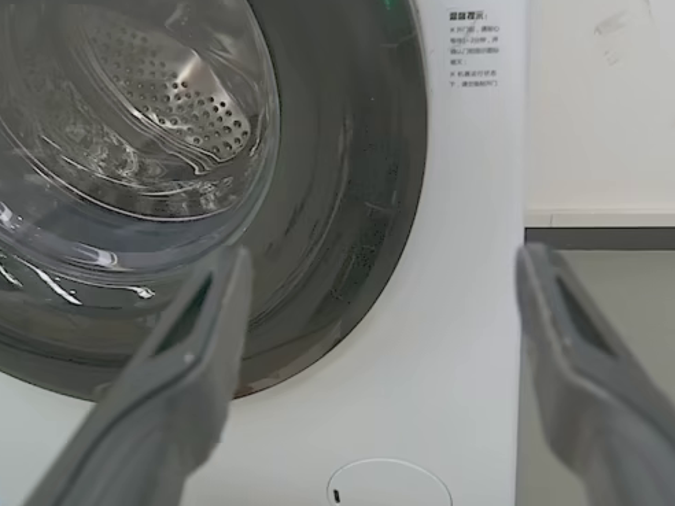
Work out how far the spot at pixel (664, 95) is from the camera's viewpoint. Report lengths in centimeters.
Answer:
96.1 centimeters.
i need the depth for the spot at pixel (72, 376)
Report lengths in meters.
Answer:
0.567 meters.
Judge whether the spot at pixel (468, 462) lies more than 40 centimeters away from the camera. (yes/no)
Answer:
Yes.
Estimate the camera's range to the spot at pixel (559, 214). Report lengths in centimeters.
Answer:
108.5 centimeters.
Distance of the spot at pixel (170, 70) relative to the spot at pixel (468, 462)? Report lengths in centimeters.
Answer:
40.2 centimeters.
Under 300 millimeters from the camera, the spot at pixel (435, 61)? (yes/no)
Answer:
No.
